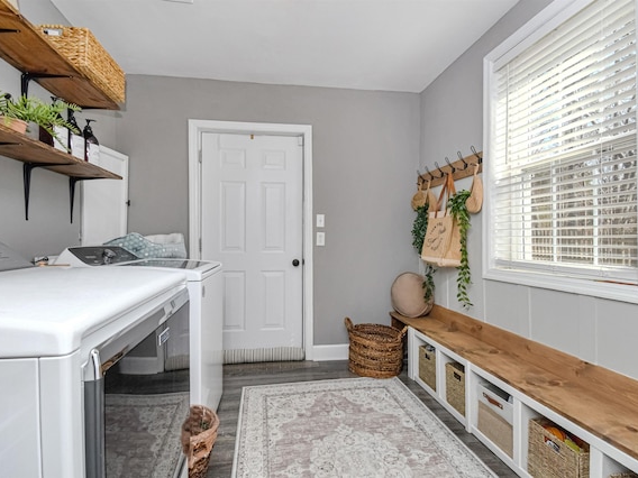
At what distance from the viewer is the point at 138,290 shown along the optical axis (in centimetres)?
88

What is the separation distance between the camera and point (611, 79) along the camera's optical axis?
1444mm

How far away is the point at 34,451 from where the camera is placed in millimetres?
556

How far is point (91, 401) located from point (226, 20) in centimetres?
217

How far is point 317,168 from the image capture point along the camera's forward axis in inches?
117

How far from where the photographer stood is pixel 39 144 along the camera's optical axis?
1298 millimetres

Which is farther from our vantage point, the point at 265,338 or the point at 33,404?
the point at 265,338

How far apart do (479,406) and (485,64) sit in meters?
2.04

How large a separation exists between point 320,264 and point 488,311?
4.44ft

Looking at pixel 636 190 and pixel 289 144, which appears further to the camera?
pixel 289 144

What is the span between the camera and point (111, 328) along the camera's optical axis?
2.35ft

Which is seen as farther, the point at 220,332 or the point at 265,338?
the point at 265,338

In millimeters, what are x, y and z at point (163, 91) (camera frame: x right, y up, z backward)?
(-1267, 1200, -2718)

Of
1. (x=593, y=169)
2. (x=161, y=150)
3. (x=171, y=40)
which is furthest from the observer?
(x=161, y=150)

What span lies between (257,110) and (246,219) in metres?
0.93

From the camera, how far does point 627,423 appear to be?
1.23m

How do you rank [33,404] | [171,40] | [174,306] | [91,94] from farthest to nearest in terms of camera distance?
[171,40]
[91,94]
[174,306]
[33,404]

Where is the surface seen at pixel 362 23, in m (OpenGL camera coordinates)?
(0.26, 1.33, -2.09)

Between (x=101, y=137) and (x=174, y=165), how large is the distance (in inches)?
20.9

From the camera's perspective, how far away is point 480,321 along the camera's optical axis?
7.25 feet

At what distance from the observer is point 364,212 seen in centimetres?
305

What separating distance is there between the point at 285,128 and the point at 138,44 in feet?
3.91

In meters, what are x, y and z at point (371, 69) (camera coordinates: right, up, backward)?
(0.41, 1.33, -2.66)
